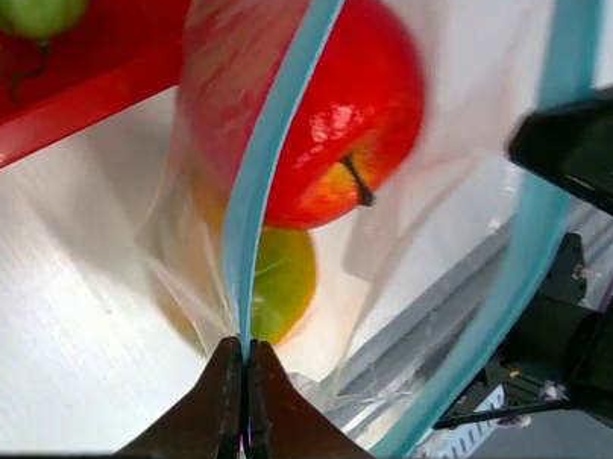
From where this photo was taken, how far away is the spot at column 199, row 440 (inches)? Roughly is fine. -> 3 in
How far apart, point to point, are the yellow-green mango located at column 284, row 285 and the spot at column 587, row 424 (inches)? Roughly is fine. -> 21 in
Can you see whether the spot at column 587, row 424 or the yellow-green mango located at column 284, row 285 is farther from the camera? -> the spot at column 587, row 424
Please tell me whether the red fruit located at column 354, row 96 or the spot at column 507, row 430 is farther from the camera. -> the spot at column 507, row 430
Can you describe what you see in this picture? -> A clear plastic bag with a light blue edge is open on a white surface with a red apple-like fruit and a yellow-green fruit in it, beside a red object with something green at the corner, and black gripper parts are in view.
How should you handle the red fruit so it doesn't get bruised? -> Grip it gently and avoid dropping it.
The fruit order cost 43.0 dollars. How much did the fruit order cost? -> The fruit order cost 43.0 dollars.
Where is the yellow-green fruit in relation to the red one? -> It is right next to the red fruit, partly hidden behind it.
